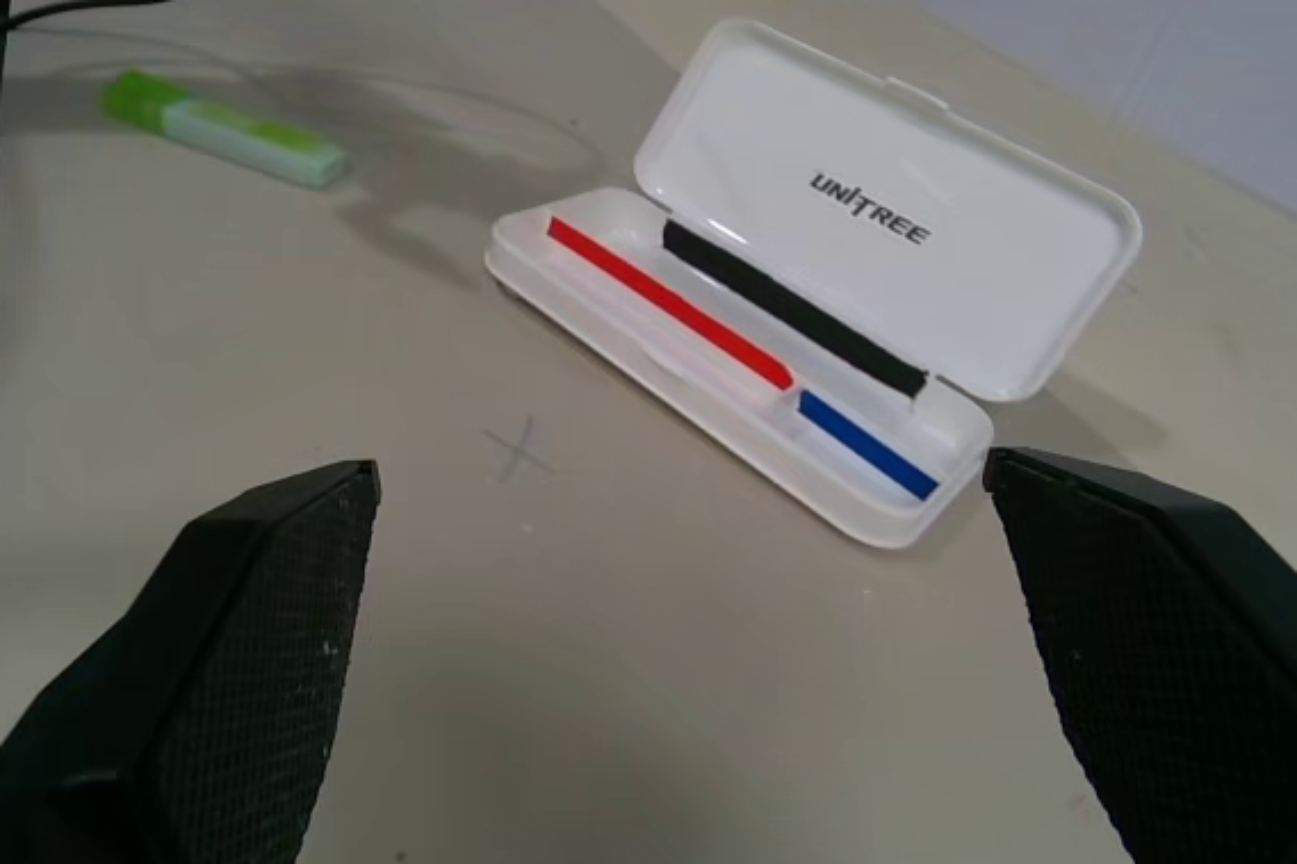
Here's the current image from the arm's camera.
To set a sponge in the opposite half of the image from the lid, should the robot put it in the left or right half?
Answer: left
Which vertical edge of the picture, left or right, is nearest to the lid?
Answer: right
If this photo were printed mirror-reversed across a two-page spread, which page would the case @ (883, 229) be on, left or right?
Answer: left
